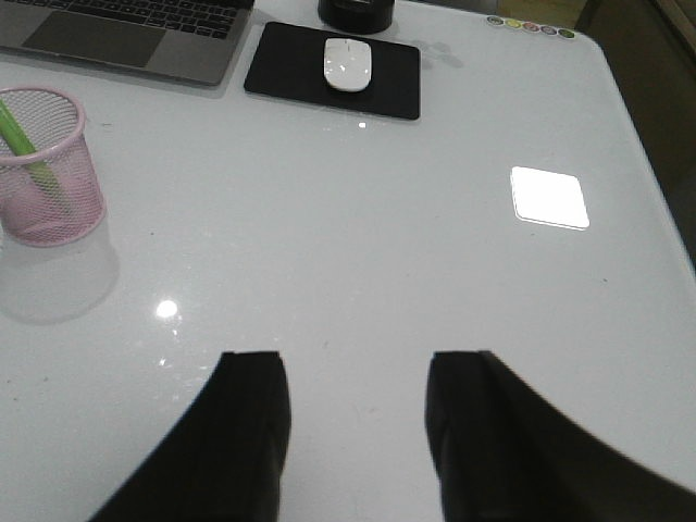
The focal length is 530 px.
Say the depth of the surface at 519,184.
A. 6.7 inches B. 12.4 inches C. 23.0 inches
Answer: C. 23.0 inches
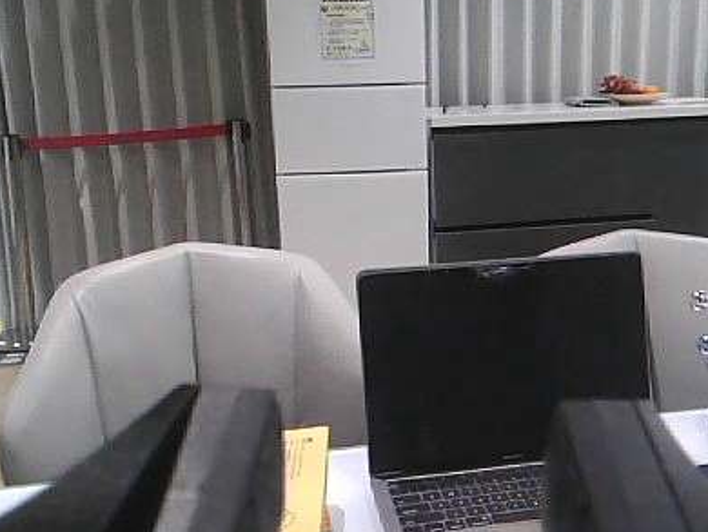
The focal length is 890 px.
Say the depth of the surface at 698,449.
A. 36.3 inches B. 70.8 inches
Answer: A. 36.3 inches
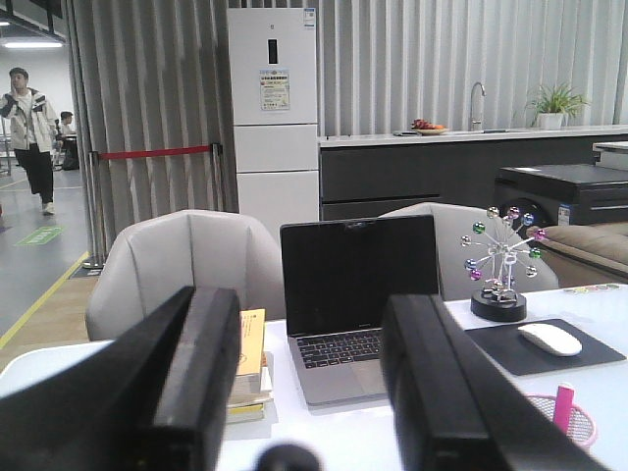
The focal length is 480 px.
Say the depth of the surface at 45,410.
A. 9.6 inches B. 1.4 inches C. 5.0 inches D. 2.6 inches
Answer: D. 2.6 inches
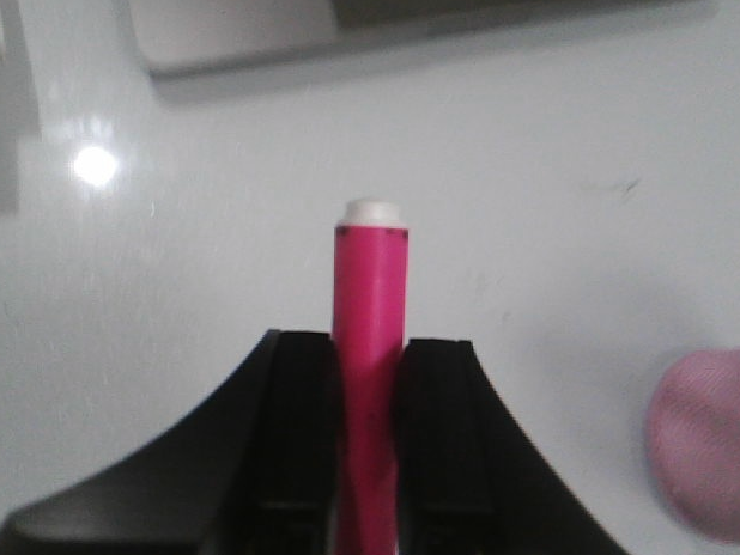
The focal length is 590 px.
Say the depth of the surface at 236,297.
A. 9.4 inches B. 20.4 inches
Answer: A. 9.4 inches
